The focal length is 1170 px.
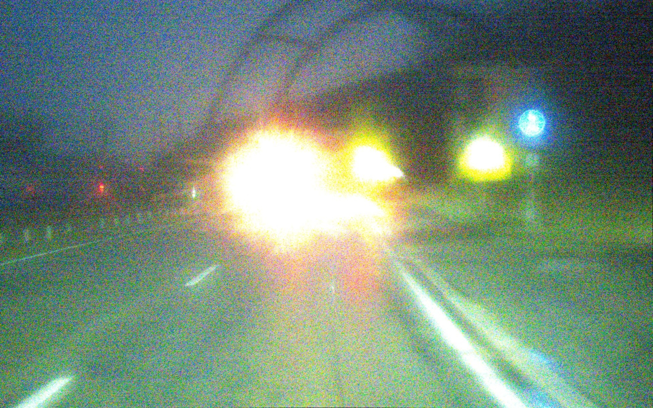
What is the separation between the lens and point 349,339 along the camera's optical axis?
478 inches

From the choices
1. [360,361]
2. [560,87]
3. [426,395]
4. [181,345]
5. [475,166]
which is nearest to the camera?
[426,395]

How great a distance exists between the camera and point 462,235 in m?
36.1

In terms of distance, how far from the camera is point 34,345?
11.8 metres

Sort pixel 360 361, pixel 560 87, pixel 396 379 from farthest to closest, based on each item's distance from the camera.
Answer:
1. pixel 560 87
2. pixel 360 361
3. pixel 396 379

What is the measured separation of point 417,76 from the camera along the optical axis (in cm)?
3601

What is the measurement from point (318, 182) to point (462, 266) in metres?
11.1

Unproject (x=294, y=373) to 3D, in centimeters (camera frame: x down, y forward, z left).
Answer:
(148, 1002, 26)

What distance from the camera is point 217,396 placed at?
8880mm

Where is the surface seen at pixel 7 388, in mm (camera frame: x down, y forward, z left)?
(1473, 9171, 2495)

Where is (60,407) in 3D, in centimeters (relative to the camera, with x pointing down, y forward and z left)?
(149, 843, 191)

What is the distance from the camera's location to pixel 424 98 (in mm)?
36251

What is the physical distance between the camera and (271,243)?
26.0 meters

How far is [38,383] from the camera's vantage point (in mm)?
9396

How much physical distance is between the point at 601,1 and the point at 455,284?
37.8 feet

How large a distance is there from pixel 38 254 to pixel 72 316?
33.0 feet

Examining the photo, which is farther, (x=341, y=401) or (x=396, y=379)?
(x=396, y=379)

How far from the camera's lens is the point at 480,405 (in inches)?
339

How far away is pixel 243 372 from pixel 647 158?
2117cm

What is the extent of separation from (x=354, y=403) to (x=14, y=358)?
372 centimetres

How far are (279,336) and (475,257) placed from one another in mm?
24539

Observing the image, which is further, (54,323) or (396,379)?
(54,323)

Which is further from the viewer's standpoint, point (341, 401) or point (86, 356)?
point (86, 356)
